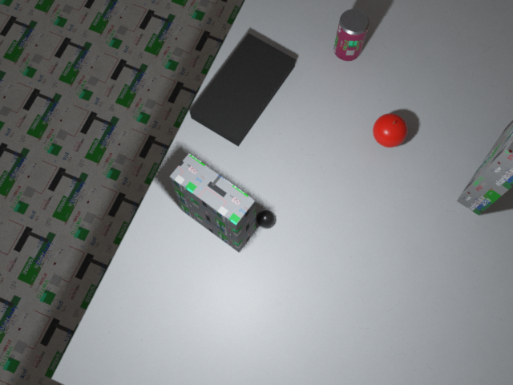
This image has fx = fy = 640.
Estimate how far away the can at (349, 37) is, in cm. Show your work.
True span: about 12.3 cm
Edge pixels: (343, 59), (358, 10)
Span in pixels = sqrt((358 - 343)^2 + (59 - 10)^2) = 51 px
Depth = focal length * true span / span in pixels = 640 * 12.3 / 51 = 154.4 cm
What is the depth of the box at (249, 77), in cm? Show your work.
True span: about 24.7 cm
Edge pixels: (212, 131), (272, 47)
Span in pixels = sqrt((272 - 212)^2 + (131 - 47)^2) = 103 px
Depth = focal length * true span / span in pixels = 640 * 24.7 / 103 = 153.5 cm
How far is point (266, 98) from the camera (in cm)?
144.3
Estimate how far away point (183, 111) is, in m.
2.38
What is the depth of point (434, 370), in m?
1.29
